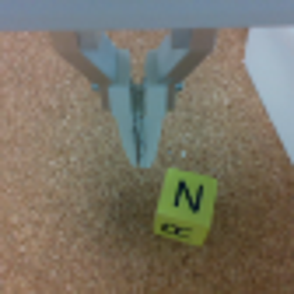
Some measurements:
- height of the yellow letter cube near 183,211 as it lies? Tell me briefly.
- As it sits, the yellow letter cube near 183,211 is 0.034m tall.
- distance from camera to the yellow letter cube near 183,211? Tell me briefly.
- In camera coordinates, the yellow letter cube near 183,211 has a depth of 0.227m.
